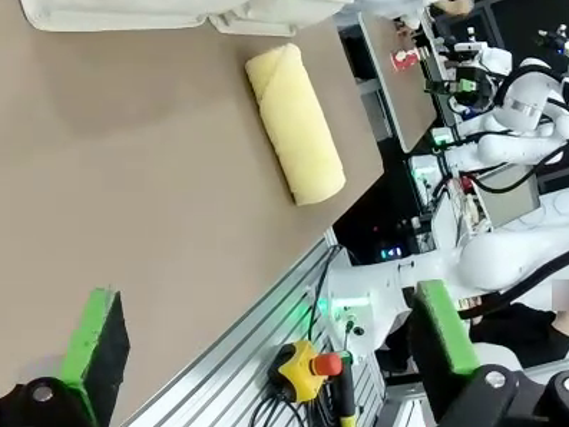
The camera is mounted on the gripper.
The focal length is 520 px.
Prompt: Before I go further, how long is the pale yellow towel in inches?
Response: Best guess, 8.3 inches.

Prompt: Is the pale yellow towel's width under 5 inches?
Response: yes

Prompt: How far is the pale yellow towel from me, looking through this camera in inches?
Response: It's 26.3 inches away.

